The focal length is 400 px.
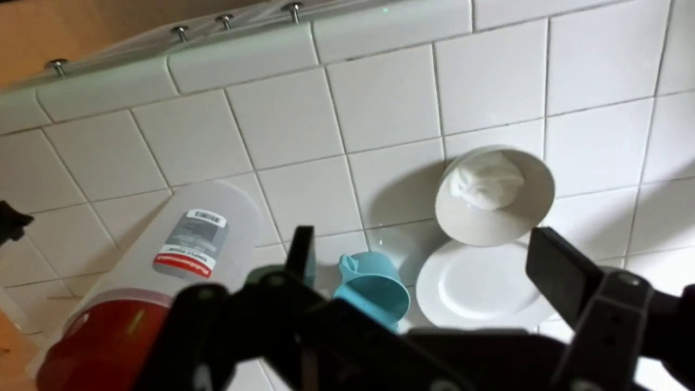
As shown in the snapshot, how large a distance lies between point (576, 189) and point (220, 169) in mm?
430

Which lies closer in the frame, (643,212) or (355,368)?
(355,368)

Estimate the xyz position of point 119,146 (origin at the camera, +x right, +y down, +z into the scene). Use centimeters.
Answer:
(-26.8, -5.9, 46.7)

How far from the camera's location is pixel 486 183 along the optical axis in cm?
46.9

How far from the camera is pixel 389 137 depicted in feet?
1.478

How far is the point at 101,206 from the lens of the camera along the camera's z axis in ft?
1.681

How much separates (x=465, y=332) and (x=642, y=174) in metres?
0.493

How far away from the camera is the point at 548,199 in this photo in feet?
1.390

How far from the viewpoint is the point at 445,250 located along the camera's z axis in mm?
508

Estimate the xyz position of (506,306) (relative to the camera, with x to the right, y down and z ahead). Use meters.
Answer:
(0.228, 0.159, 0.576)

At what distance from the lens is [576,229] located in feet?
1.687

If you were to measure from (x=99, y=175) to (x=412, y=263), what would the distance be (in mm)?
415

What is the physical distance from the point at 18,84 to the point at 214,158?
242mm

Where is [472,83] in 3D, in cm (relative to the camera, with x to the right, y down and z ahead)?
(12.9, -11.9, 41.7)

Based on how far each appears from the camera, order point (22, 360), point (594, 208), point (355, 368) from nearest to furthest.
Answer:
1. point (355, 368)
2. point (594, 208)
3. point (22, 360)

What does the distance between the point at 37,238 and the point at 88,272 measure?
0.253 ft

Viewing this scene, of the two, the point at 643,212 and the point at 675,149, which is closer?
the point at 675,149

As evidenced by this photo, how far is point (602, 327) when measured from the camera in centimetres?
8.9

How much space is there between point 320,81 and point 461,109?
154mm

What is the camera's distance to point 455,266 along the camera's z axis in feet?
1.764

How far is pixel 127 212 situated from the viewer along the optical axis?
516 mm

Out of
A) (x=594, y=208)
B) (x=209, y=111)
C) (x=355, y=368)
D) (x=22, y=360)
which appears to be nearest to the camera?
(x=355, y=368)

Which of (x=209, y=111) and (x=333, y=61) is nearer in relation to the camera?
(x=333, y=61)
